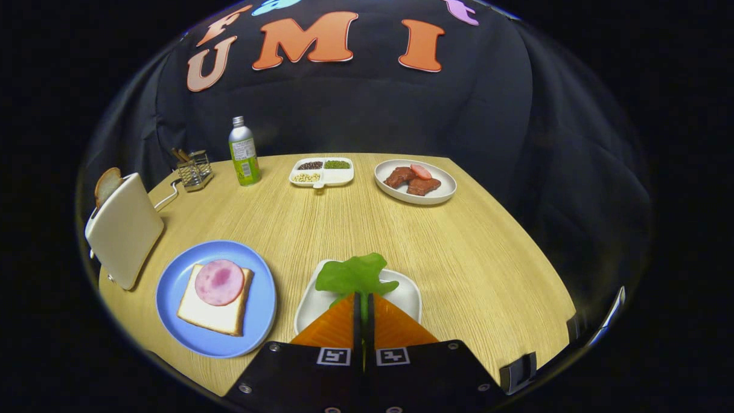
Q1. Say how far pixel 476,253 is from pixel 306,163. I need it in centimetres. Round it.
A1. Looks like 50 centimetres.

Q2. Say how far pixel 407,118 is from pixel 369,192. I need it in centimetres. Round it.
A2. Looks like 41 centimetres.

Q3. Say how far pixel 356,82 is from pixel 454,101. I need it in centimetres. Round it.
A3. Looks like 36 centimetres.

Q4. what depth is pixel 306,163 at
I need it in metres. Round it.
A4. It's roughly 0.54 metres from the lens.

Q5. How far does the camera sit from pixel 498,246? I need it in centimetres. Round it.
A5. 29 centimetres from the camera.

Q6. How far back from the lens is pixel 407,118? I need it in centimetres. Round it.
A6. Close to 63 centimetres.

